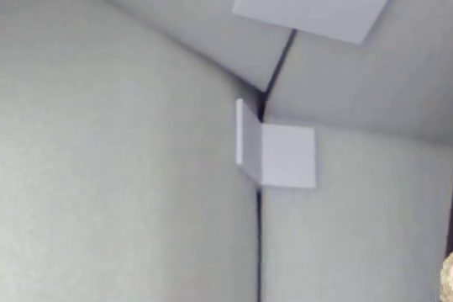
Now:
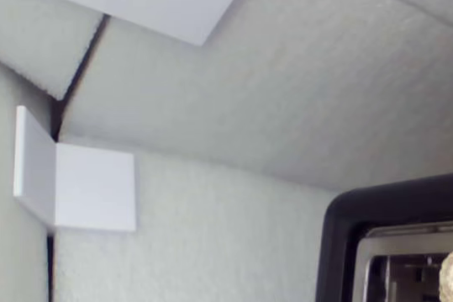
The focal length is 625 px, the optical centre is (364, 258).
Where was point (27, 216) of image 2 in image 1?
[245, 178]
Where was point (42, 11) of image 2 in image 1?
[250, 31]
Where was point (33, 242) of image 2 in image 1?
[248, 196]
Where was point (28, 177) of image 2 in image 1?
[245, 150]
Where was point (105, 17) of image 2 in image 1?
[294, 31]
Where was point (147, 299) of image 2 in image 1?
[324, 238]
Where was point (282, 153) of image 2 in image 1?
[428, 120]
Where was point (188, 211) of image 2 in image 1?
[354, 171]
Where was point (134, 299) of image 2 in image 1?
[315, 238]
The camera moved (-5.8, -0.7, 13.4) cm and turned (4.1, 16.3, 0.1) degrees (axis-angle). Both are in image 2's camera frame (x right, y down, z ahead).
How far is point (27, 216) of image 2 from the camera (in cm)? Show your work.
Same point in image 1: (245, 178)
Lens distortion: too large to triangulate
Depth ≈ 48.1 cm
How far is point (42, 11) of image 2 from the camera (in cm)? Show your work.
Same point in image 1: (250, 31)
Lens distortion: too large to triangulate
Depth ≈ 43.2 cm
